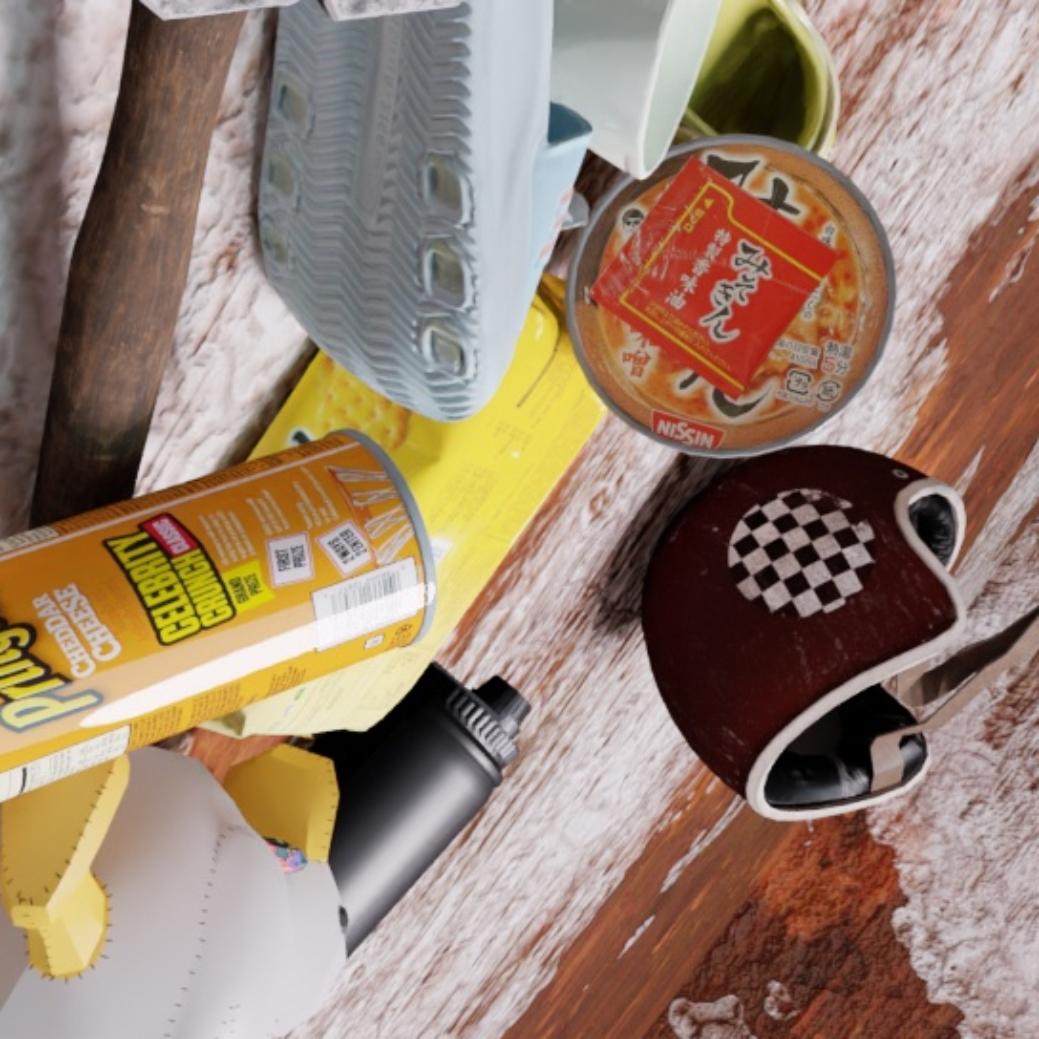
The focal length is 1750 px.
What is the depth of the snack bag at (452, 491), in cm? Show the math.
Edge pixels: (546, 279), (225, 735)
True span ≈ 23.1 cm
Span in pixels = √((546 − 225)² + (735 − 279)²) = 558 px
Depth = focal length × true span / span in pixels = 1750 × 23.1 / 558 = 72.4 cm
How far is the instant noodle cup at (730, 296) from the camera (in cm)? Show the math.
Edge pixels: (567, 296), (895, 296)
True span ≈ 13.5 cm
Span in pixels = 895 − 567 = 328 px
Depth = focal length × true span / span in pixels = 1750 × 13.5 / 328 = 72.0 cm
